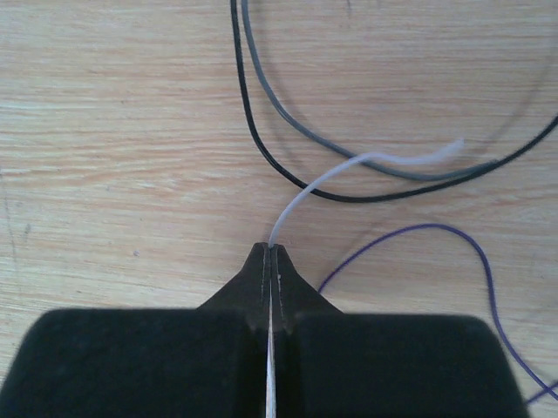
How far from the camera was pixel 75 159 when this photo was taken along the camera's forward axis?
159 mm

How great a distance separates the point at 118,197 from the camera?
0.520 feet

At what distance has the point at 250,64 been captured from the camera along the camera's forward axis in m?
0.150

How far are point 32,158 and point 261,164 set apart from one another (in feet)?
0.354

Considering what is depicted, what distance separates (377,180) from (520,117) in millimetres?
67

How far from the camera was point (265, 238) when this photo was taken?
0.154 m

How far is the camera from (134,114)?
0.155 metres

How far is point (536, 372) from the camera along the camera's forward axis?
0.487 feet

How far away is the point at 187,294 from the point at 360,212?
0.088 metres

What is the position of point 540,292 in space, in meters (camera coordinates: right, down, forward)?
(0.121, 0.038, 0.146)

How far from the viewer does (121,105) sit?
0.510 ft

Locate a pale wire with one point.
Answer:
(316, 185)

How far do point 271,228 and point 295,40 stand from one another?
3.28 inches

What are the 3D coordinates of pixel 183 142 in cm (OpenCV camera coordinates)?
(-4.0, -3.0, 15.4)

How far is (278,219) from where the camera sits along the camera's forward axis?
152 millimetres
